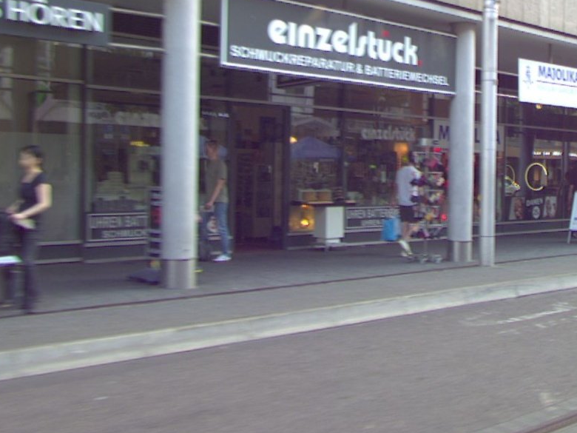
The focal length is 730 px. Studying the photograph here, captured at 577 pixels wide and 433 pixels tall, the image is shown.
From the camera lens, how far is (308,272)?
408 inches

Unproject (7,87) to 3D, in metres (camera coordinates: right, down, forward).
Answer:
(-4.74, -2.12, 13.01)

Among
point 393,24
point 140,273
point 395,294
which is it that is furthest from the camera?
point 393,24

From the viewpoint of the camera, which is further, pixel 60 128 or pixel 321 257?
pixel 321 257

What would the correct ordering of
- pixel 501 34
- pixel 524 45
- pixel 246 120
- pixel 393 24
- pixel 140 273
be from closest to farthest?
1. pixel 140 273
2. pixel 393 24
3. pixel 501 34
4. pixel 524 45
5. pixel 246 120

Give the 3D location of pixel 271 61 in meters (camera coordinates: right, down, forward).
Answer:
(-0.22, -1.97, 9.65)

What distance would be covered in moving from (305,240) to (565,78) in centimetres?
582

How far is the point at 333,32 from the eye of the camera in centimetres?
1016

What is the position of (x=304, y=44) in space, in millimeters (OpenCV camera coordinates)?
(231, -2249, 9917)

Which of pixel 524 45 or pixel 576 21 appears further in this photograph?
pixel 524 45

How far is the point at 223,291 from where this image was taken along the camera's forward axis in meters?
8.81

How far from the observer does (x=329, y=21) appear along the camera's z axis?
33.1 feet

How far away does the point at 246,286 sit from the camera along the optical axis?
918cm

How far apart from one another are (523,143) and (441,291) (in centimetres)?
1572

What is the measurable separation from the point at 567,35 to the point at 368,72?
4.75m

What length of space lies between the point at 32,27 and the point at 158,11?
4.79ft

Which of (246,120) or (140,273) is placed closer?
(140,273)

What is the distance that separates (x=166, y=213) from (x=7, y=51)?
5.85m

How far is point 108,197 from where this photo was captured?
12.1 meters

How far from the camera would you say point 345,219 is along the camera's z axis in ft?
45.3

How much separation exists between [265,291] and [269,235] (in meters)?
7.13

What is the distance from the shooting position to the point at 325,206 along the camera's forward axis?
13567 mm

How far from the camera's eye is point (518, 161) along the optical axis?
2725 cm
